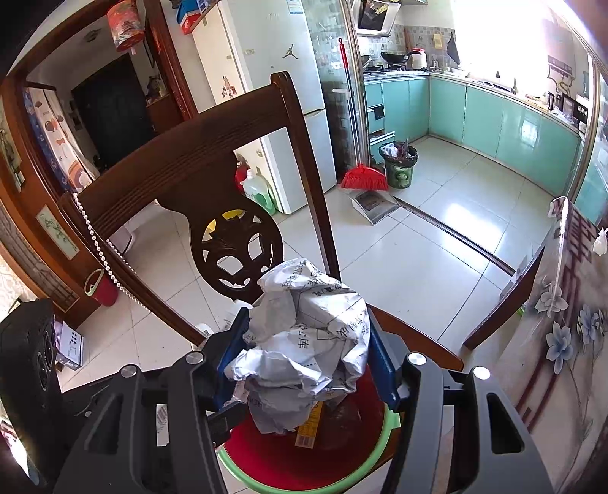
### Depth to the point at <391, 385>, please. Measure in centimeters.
6.8

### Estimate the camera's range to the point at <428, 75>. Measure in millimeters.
1582

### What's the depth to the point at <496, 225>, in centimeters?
114.8

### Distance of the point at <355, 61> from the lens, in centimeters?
93.0

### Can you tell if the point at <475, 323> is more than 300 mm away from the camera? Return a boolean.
true

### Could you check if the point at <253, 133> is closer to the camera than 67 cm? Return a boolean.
true

